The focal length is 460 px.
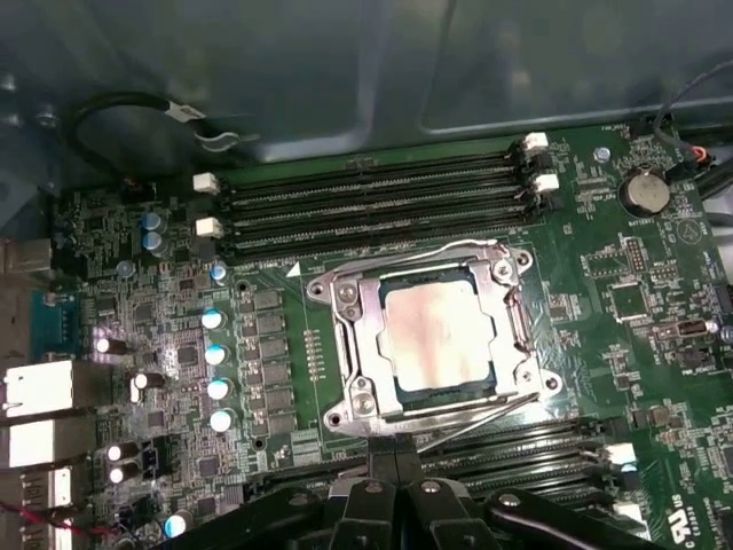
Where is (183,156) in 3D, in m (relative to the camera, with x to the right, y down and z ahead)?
(-0.079, -0.054, 0.198)

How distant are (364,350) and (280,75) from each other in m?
0.111

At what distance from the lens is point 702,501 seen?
188mm

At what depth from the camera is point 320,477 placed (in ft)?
0.598

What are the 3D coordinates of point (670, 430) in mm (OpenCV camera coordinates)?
(133, 65, 194)

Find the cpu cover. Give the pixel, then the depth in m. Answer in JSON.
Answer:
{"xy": [349, 334], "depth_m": 0.192}

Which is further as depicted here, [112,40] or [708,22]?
[708,22]

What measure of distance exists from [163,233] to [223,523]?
143mm

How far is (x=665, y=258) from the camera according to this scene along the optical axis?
0.212m

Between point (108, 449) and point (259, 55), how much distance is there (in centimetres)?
16.2

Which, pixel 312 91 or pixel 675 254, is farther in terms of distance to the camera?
pixel 675 254

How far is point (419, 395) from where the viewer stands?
0.190 metres

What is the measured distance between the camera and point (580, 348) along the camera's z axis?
0.657ft

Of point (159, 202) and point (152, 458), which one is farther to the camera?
point (159, 202)

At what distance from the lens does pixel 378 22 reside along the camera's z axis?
143mm

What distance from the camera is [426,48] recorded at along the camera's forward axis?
0.157 metres

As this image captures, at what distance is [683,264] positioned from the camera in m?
0.212

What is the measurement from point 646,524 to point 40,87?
277 mm
